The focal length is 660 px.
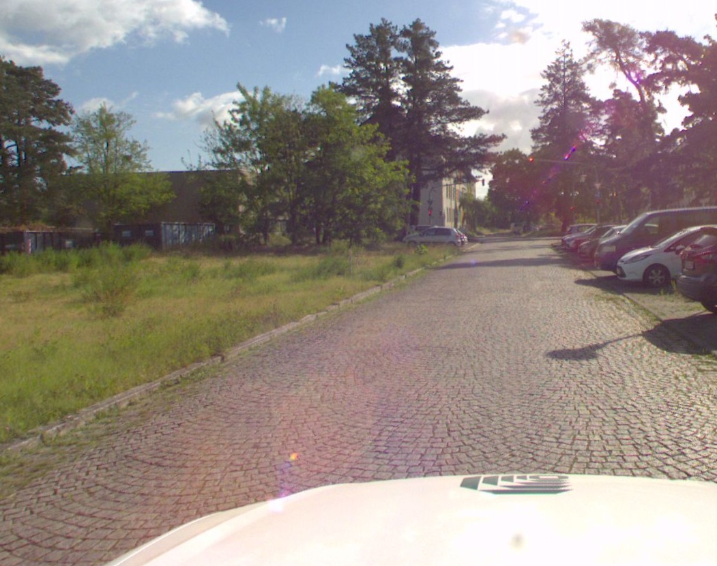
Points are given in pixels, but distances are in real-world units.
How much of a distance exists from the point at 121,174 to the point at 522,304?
64415 millimetres

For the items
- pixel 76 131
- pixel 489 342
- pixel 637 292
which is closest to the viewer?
pixel 489 342

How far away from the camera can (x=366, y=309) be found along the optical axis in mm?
13178

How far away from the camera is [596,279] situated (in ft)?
60.5

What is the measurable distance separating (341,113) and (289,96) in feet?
14.1

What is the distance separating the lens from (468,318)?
1079cm

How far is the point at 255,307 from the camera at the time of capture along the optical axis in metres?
12.8

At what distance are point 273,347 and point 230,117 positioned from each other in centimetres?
3326

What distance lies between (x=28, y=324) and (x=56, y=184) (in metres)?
62.0

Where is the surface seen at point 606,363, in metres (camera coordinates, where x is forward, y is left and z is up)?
(6.93, -2.74, -0.89)

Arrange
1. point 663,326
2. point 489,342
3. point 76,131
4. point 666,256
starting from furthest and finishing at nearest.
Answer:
point 76,131 > point 666,256 > point 663,326 > point 489,342

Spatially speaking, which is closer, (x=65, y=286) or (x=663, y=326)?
(x=663, y=326)

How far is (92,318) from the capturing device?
1323 cm

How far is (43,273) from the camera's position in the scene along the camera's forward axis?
84.1 feet

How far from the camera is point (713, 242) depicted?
30.1 ft

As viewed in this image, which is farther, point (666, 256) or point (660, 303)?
point (666, 256)

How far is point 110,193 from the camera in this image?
7427 centimetres

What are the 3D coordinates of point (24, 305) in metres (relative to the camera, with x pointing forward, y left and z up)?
(16.23, 6.81, -0.39)

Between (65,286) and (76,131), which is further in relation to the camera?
(76,131)

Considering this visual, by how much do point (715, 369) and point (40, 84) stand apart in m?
80.0

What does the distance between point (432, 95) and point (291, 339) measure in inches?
2153

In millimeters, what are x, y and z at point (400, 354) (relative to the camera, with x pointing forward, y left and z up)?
(8116, -583, -843)

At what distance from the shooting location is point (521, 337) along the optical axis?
8.61m
